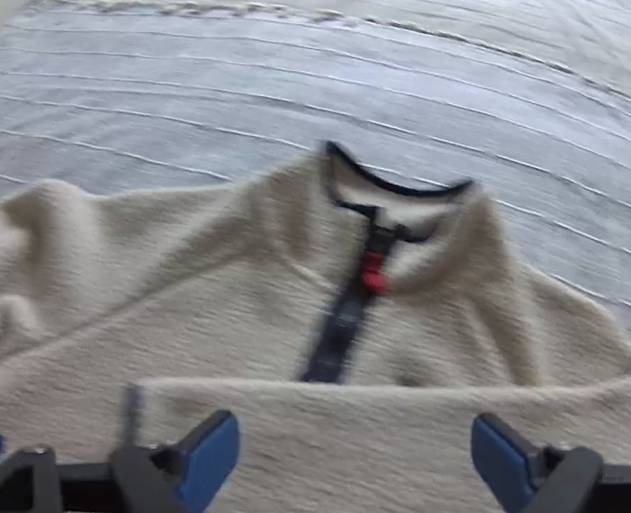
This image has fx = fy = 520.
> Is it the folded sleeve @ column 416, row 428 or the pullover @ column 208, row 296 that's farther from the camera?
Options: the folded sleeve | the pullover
the pullover
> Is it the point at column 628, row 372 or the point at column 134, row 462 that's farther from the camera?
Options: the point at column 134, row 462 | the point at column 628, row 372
the point at column 628, row 372
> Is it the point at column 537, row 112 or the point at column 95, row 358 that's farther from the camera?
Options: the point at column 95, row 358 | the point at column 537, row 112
the point at column 537, row 112
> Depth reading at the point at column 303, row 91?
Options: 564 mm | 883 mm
564 mm
